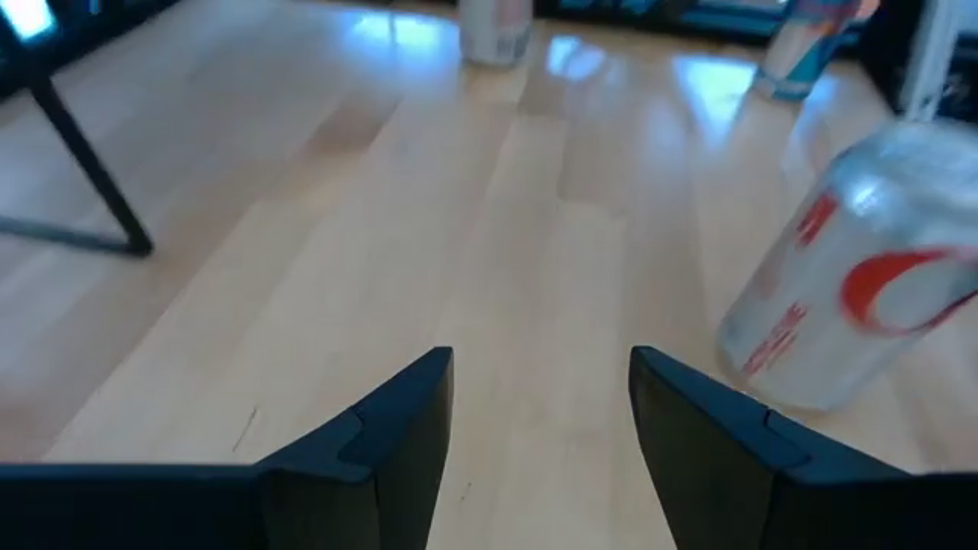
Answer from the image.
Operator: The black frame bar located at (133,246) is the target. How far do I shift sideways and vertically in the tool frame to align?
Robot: 21 cm to the left, 2 cm down
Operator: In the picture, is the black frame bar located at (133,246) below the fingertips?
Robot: No
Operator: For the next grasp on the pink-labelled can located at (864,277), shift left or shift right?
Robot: Right
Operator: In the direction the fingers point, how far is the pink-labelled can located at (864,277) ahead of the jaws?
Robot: About 7 cm
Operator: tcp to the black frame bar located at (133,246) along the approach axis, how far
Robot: About 17 cm
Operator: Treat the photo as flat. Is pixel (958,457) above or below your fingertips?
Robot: Below
